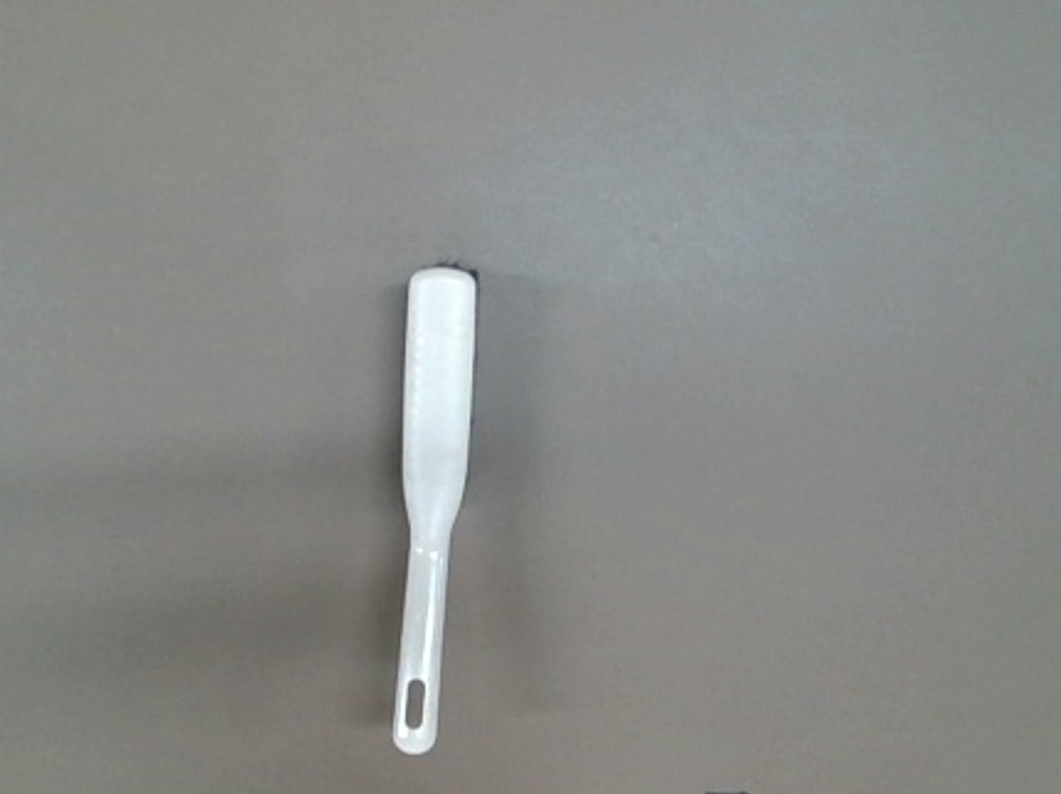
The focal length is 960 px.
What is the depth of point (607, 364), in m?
0.590
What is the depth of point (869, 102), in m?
0.556
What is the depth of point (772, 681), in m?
0.615
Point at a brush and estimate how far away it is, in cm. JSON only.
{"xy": [431, 461], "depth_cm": 54.4}
